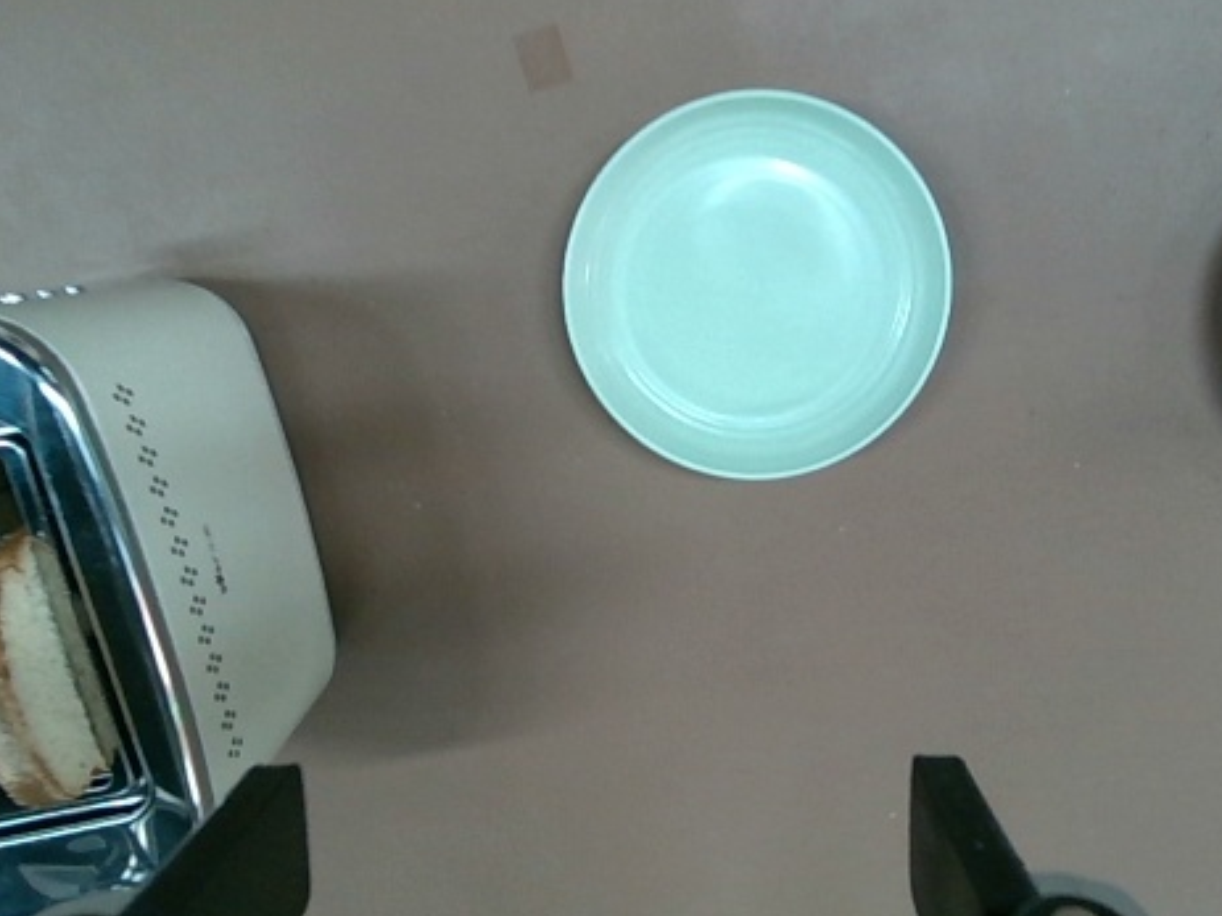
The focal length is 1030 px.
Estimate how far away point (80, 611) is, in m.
0.390
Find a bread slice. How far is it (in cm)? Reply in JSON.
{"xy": [32, 695], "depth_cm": 36.3}
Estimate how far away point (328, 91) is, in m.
0.529
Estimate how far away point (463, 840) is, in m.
0.613
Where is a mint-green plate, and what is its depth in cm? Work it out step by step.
Pixel: (756, 260)
Edges: (758, 91), (758, 479)
Apparent size = 479 − 91 = 388 px
Physical size ≈ 20.1 cm
Depth = focal length × physical size / apparent size = 1030 × 20.1 / 388 = 53.4 cm
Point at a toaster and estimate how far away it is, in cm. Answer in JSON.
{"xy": [93, 418], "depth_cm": 38.9}
